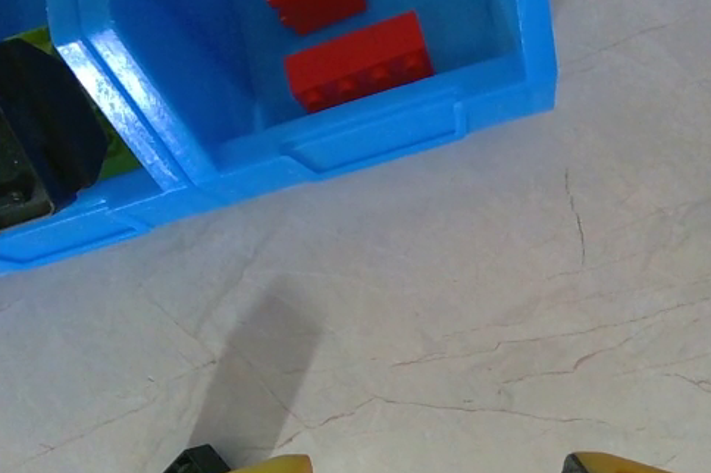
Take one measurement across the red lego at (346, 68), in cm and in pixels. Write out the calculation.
Physical size ≈ 6.2 cm
Opposite edges: (291, 87), (423, 42)
Size in the image = √((423 - 291)² + (87 - 42)²) = 139 px
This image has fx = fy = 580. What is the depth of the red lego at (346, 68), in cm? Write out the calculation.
Distance from the camera = focal length × physical size / size in the image = 580 × 6.2 / 139 = 25.9 cm
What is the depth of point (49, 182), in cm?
20.0
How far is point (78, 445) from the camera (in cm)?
28.5
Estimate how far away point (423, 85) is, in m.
0.225
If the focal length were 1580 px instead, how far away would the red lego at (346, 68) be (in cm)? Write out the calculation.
Distance from the camera = focal length × physical size / size in the image = 1580 × 6.2 / 139 = 70.5 cm
